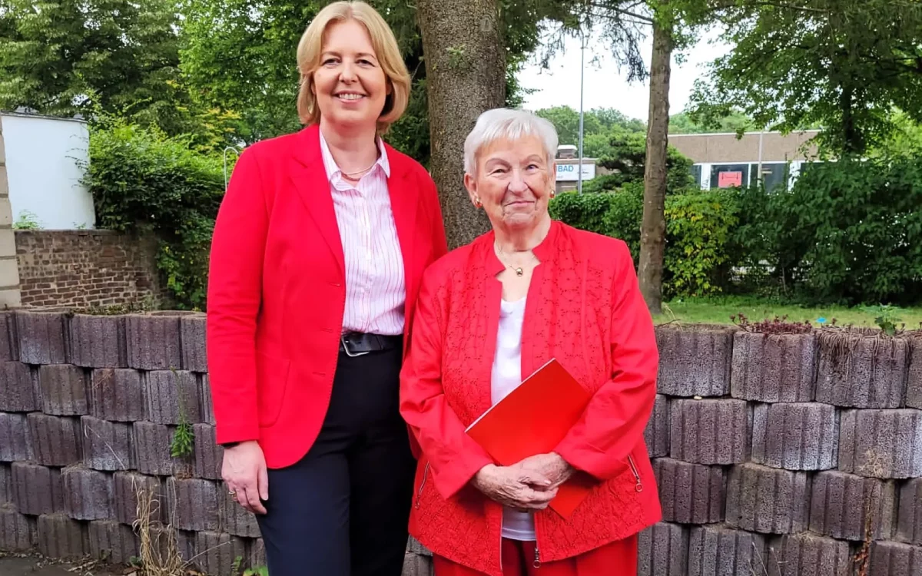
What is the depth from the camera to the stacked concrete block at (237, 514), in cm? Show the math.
Edges: (216, 489), (260, 534)
True size parallel to the image plane ≈ 31.5 cm
Size in the image = √((260 - 216)² + (534 - 489)²) = 63 px
Focal length ≈ 690 px
Distance from the camera = focal length × true size / size in the image = 690 × 31.5 / 63 = 345.0 cm
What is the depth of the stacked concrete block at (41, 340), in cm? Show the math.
Edges: (40, 311), (40, 364)
True size parallel to the image plane ≈ 27.4 cm
Size in the image = 364 - 311 = 53 px
Distance from the camera = focal length × true size / size in the image = 690 × 27.4 / 53 = 356.7 cm
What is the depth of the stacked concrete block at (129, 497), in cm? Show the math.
Edges: (113, 498), (166, 498)
True size parallel to the image plane ≈ 26.7 cm
Size in the image = 166 - 113 = 53 px
Distance from the camera = focal length × true size / size in the image = 690 × 26.7 / 53 = 347.6 cm
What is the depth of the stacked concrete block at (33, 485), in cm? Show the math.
Edges: (37, 464), (37, 515)
True size parallel to the image plane ≈ 27.1 cm
Size in the image = 515 - 464 = 51 px
Distance from the camera = focal length × true size / size in the image = 690 × 27.1 / 51 = 366.6 cm
